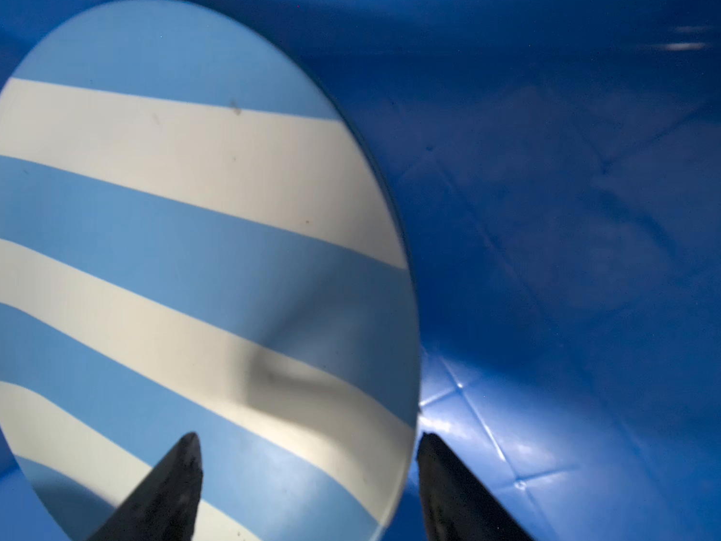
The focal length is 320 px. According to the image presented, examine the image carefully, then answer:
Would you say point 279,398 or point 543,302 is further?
point 543,302

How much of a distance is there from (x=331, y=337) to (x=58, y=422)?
138 mm

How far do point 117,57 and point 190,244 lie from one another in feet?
0.20

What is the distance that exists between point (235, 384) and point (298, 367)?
0.03m

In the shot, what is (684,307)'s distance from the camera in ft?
0.36

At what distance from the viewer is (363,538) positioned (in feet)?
0.30

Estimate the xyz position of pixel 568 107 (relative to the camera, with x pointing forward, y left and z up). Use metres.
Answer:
(0.108, -0.061, 0.046)

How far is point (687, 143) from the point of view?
0.10 meters

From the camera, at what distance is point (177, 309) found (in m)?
0.10

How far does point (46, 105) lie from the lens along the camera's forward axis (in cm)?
10.2

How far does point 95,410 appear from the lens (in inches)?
4.68

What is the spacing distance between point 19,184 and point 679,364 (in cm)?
23.7

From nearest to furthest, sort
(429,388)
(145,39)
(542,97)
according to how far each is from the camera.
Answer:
(145,39), (542,97), (429,388)

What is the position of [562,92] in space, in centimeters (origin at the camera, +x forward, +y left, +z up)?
(10.8, -5.9, 5.0)

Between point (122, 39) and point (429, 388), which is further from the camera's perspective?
point (429, 388)

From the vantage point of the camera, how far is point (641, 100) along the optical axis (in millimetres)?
104

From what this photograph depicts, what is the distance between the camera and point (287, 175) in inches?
3.33

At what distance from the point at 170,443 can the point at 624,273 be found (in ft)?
0.52

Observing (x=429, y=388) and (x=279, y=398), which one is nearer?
(x=279, y=398)

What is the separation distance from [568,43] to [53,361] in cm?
21.7

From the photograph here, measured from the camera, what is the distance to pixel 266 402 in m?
0.10

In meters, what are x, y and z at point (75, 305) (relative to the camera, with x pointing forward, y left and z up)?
(0.115, 0.115, -0.013)

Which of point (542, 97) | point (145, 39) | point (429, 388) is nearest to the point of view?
point (145, 39)
